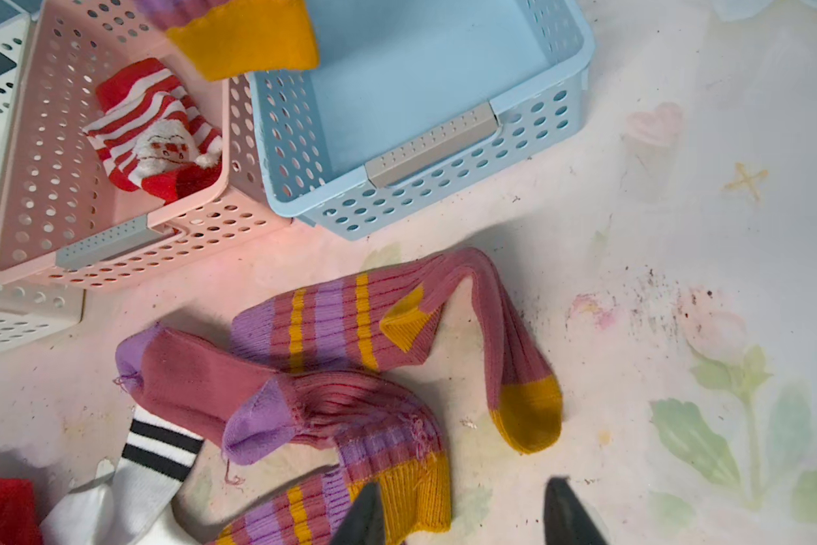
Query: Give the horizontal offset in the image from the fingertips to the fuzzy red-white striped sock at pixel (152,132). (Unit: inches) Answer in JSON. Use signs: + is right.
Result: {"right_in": -9.7}
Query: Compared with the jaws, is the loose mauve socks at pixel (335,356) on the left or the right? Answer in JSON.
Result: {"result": "left"}
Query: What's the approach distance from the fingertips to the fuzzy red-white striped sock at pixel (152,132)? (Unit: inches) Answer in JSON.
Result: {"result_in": 11.6}
